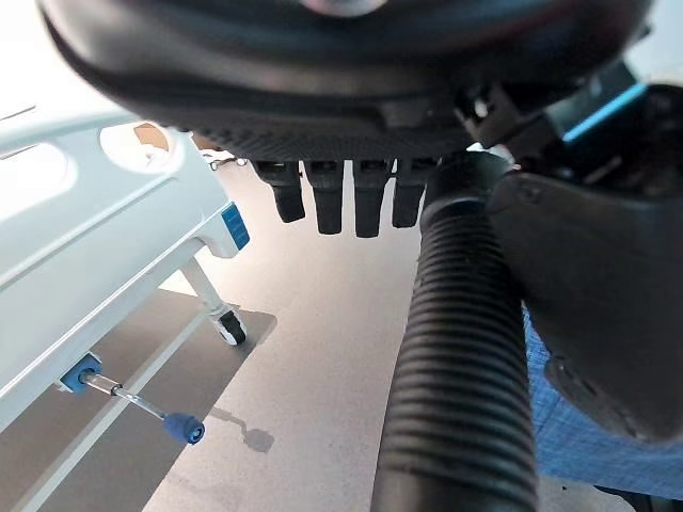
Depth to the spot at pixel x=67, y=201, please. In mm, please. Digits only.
366
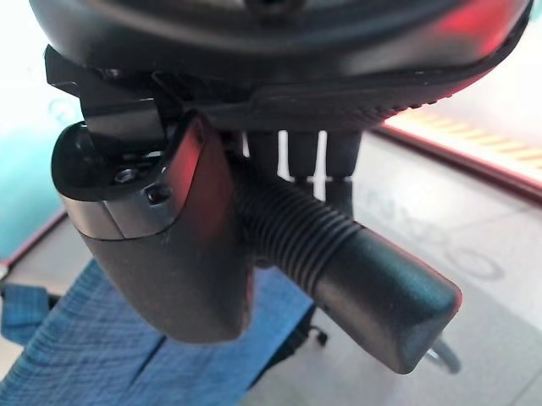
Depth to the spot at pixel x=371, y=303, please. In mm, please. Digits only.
62
